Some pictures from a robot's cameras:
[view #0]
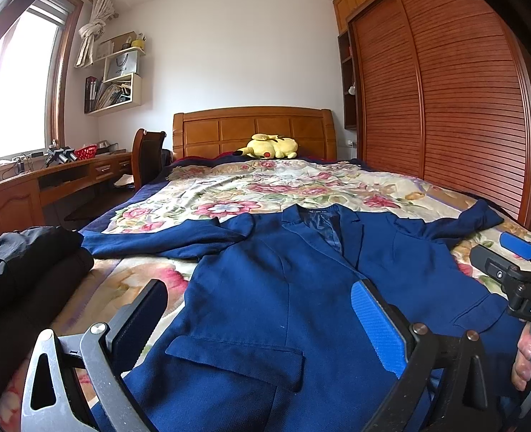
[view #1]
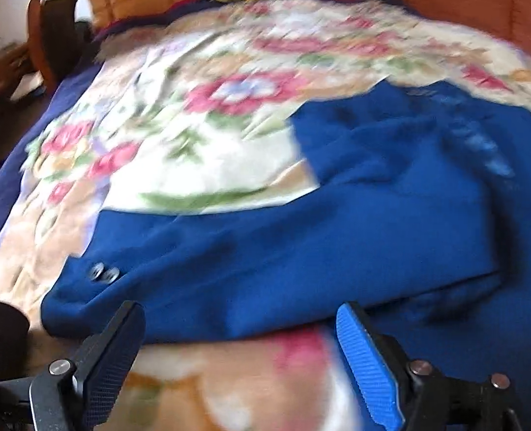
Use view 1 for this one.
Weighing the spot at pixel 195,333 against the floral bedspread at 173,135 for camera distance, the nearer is the spot at pixel 195,333.
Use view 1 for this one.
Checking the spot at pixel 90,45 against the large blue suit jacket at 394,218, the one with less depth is the large blue suit jacket at 394,218.
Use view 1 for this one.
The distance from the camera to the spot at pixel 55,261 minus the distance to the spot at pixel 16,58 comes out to -0.73 m.
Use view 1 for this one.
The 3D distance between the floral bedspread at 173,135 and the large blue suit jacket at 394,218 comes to 0.28 m.
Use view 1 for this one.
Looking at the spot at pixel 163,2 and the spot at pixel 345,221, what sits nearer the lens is the spot at pixel 345,221.
